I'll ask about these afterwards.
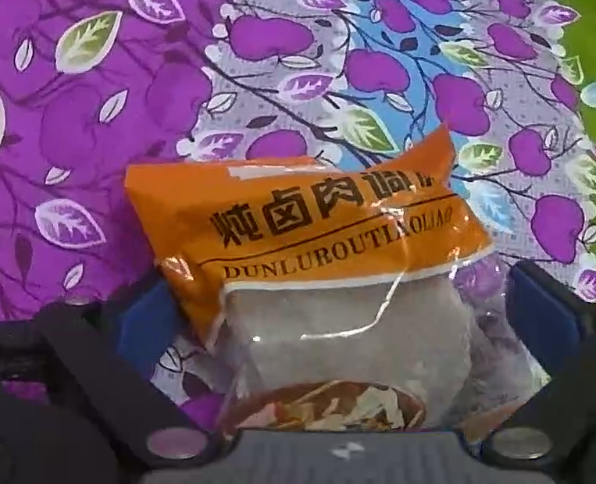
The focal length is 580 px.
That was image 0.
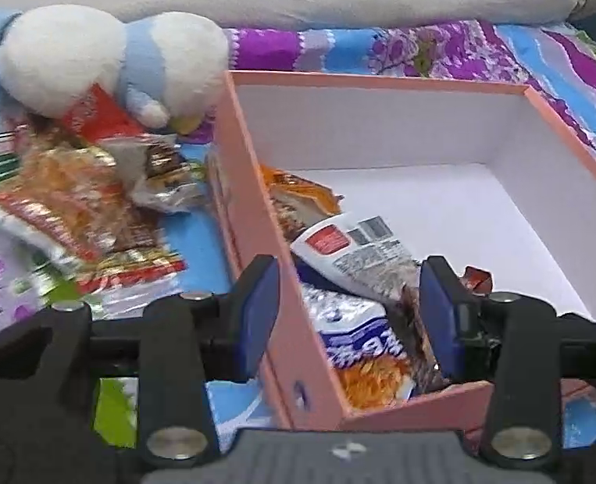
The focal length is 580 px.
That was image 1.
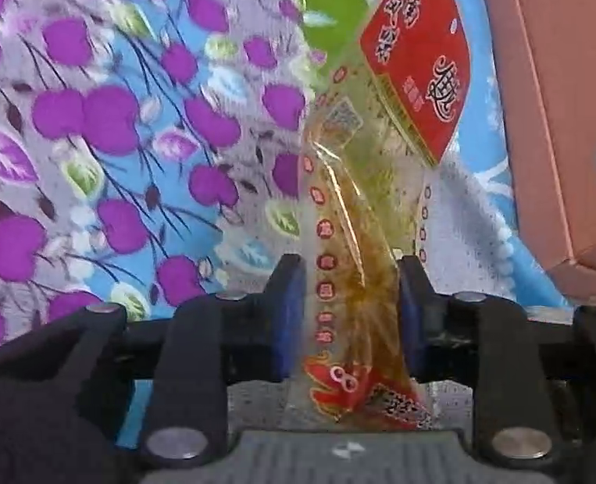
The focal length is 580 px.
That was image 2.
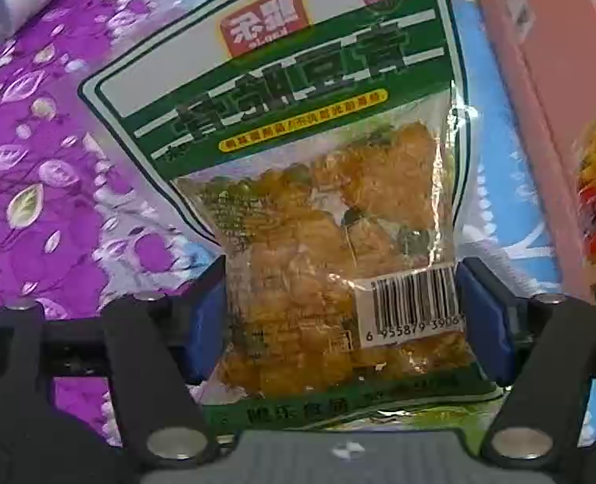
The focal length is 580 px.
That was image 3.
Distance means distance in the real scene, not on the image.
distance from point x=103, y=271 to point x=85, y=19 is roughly 20.0 cm
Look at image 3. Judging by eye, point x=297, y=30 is 14.0 cm from the camera.
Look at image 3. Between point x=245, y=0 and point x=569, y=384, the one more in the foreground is point x=569, y=384.
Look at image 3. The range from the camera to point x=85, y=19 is 38.1 cm.
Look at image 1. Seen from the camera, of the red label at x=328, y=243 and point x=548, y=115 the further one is point x=548, y=115.
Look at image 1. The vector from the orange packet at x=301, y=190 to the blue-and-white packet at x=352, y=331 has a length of 14.5 cm.
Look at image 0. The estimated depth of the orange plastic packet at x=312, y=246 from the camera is 12.8 cm.
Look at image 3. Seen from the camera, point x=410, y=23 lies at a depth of 14.2 cm.
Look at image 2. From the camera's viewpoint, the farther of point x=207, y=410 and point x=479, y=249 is point x=479, y=249.
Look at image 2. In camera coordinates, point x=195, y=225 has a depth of 20.7 cm.
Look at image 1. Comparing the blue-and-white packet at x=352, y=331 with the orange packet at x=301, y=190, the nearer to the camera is the blue-and-white packet.
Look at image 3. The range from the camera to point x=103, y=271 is 29.4 cm.
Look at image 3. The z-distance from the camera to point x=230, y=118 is 15.1 cm.
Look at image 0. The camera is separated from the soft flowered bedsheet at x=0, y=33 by 17.4 cm.
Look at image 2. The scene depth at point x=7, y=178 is 17.8 cm.
